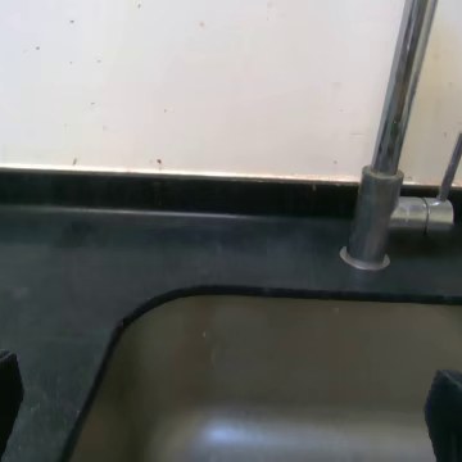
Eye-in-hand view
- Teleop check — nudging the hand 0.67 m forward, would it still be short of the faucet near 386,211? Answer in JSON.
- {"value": false}
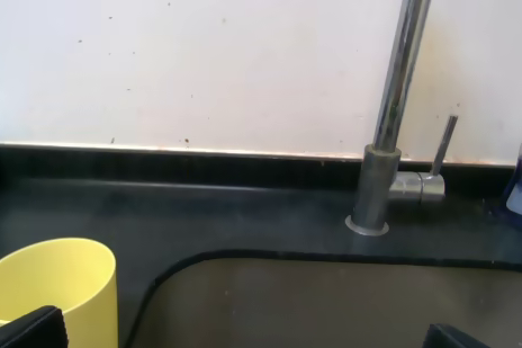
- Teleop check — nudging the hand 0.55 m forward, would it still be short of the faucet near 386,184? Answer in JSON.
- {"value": false}
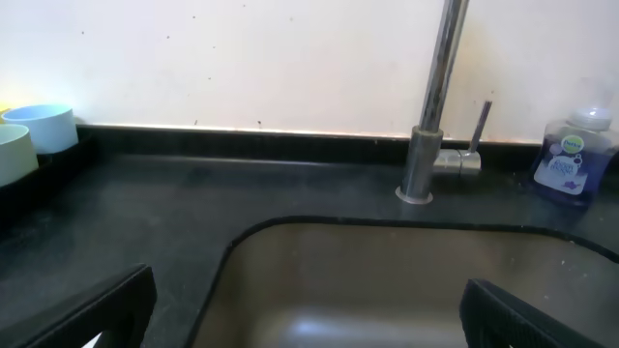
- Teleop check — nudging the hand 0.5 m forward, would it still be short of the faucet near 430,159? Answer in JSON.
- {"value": false}
